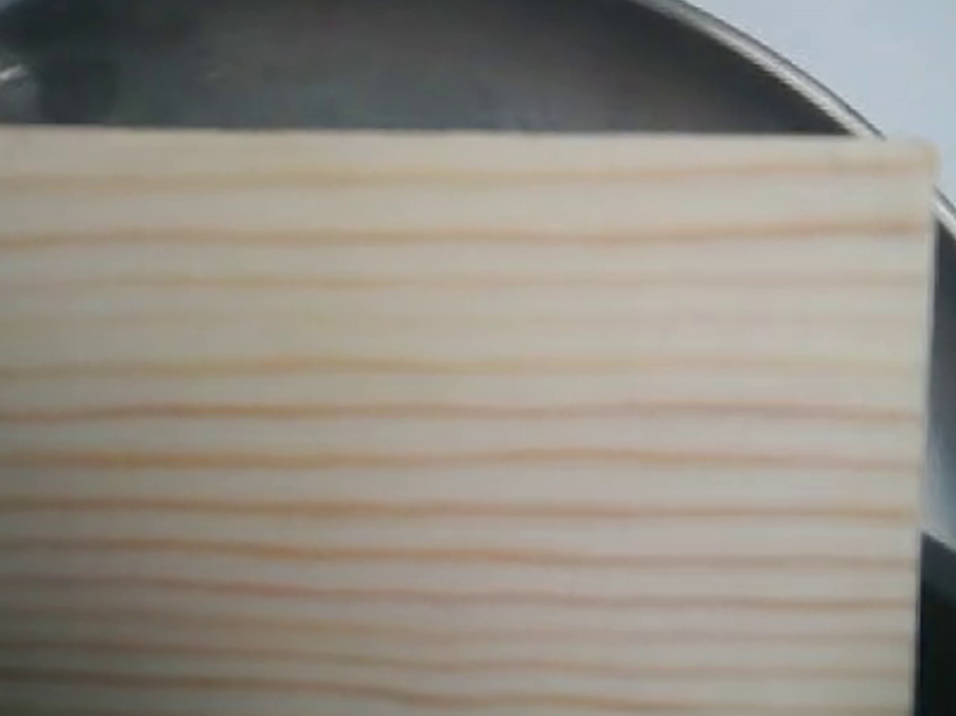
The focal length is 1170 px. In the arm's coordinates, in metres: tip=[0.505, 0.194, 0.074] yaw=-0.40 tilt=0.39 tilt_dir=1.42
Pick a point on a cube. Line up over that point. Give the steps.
Cube: pixel (346, 503)
Going straight down, the gripper lands at: (347, 615)
Error right in the picture ~ 0.003 m
Error up in the picture ~ 0.020 m
Picture right, in the arm's axes = (cos(yaw), sin(yaw)) = (cos(-0.40), sin(-0.40)) = (0.921, -0.389)
Picture up, in the arm's axes = (-sin(yaw), cos(yaw)) = (0.389, 0.921)
Move = error right * picture right + error up * picture up = 0.003 * (0.921, -0.389) + 0.020 * (0.389, 0.921) = (0.011, 0.017) m
Goal = tip + move = (0.505, 0.194) + (0.011, 0.017) = (0.516, 0.211) m
Distance to move = sqrt(0.011**2 + 0.017**2) = 0.02025 m
Lined up before moving (within 0.02 m)? 0.02025 >= 0.02, so no
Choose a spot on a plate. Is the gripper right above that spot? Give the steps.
Plate: pixel (286, 10)
Going straight down, the gripper lands at: (347, 615)
Error right in the picture ~ -0.018 m
Error up in the picture ~ 0.084 m
Picture right, in the arm's axes = (cos(yaw), sin(yaw)) = (cos(-0.40), sin(-0.40)) = (0.921, -0.389)
Picture up, in the arm's axes = (-sin(yaw), cos(yaw)) = (0.389, 0.921)
Move = error right * picture right + error up * picture up = -0.018 * (0.921, -0.389) + 0.084 * (0.389, 0.921) = (0.016, 0.084) m
Goal = tip + move = (0.505, 0.194) + (0.016, 0.084) = (0.521, 0.278) m
Distance to move = sqrt(0.016**2 + 0.084**2) = 0.086 m
Lined up (within 0.02 m)? 0.086 >= 0.02, so no
